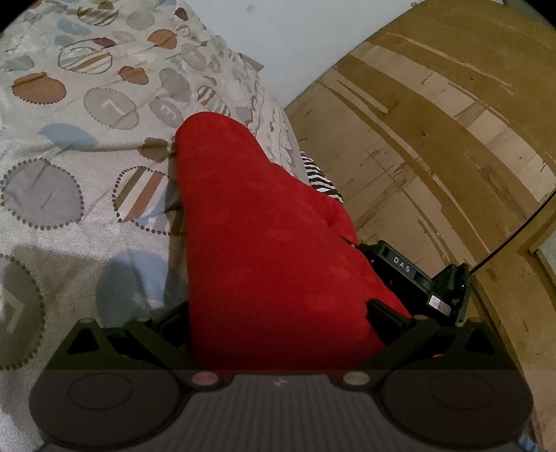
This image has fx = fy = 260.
Which one is more in the foreground, the spot at pixel 349,199 or the spot at pixel 65,225?
a) the spot at pixel 65,225
b) the spot at pixel 349,199
Answer: a
Find the distance between the worn wooden board at pixel 451,138 and the striped cloth at pixel 320,177.
a) 337 millimeters
b) 526 millimeters
Answer: b
Guess how far the worn wooden board at pixel 451,138 is from the lens.
a) 407 millimeters
b) 718 millimeters
c) 1268 millimeters
Answer: b
how far the spot at pixel 424,169 from the pale wall at pixel 295,45
a) 702 millimeters
b) 1006 millimeters
c) 1443 millimeters
Answer: b
